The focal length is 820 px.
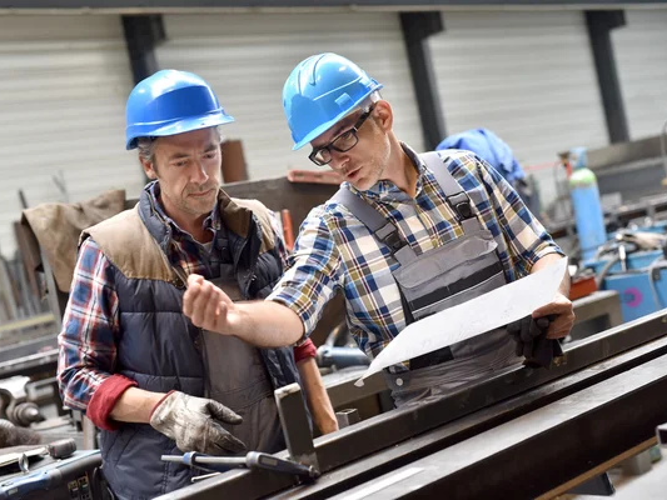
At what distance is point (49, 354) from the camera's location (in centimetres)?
349

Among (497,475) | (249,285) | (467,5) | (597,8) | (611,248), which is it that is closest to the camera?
(497,475)

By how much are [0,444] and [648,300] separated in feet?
10.1

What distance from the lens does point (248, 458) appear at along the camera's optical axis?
114cm

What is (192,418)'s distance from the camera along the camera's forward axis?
1.46 m

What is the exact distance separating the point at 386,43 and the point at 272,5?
7.34 ft

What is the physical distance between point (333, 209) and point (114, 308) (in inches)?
18.8

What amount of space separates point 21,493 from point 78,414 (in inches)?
47.7

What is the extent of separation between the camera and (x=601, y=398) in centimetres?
133

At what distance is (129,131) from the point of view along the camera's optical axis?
169 cm

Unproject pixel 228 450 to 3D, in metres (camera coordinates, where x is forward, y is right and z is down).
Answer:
(1.49, -0.19, 0.37)

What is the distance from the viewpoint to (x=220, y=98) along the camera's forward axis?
24.4ft

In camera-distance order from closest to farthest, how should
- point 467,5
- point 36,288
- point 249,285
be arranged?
point 249,285, point 36,288, point 467,5

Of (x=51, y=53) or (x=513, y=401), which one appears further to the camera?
(x=51, y=53)

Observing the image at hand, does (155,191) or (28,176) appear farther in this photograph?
(28,176)

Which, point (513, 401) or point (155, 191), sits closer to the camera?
point (513, 401)

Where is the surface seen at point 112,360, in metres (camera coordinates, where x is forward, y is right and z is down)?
(1.64, -0.44, 0.22)

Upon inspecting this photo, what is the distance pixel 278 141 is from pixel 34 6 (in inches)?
113

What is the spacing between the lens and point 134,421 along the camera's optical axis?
1.56m

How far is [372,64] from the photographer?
334 inches

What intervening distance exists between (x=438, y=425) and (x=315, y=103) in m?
0.65

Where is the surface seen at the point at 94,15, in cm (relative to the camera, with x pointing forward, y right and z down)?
(666, -195, -191)

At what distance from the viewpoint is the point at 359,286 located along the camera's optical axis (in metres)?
1.61
